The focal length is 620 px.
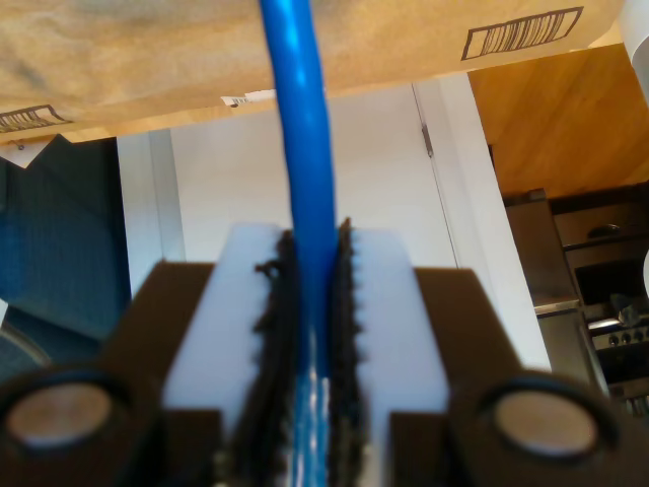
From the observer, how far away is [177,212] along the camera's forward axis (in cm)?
188.5

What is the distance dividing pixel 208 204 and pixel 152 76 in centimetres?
152.0

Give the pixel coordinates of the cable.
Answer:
[299,123]

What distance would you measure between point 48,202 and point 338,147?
828 millimetres

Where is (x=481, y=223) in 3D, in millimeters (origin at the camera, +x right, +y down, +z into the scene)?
(454, -54, 1881)

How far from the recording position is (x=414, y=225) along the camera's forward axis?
5.996ft

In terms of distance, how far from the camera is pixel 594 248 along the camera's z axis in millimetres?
3245

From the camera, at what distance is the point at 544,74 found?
7.976ft

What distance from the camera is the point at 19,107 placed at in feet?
1.36

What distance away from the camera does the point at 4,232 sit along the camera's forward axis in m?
1.26

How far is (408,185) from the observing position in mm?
1876

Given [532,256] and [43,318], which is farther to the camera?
[532,256]

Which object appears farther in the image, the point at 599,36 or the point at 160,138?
the point at 160,138

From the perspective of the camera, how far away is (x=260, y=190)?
193.6cm

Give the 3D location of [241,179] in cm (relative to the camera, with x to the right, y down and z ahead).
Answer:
(-28.4, -19.6, 194.6)

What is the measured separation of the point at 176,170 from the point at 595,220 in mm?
2351

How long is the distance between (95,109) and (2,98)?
0.187ft
